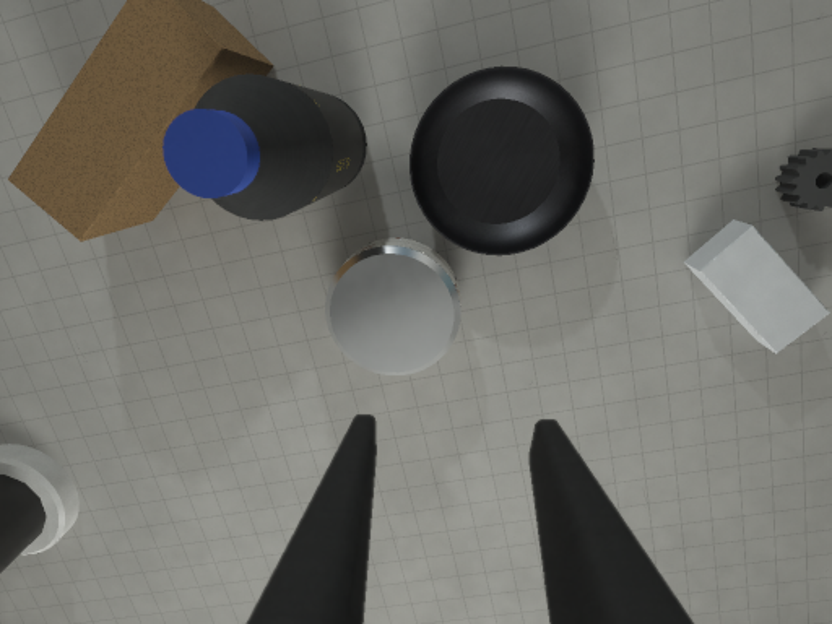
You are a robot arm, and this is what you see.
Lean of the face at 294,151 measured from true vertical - 28°
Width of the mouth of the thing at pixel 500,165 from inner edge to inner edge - 10.2 cm
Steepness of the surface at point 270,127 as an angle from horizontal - 62°
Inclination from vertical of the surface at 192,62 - 90°
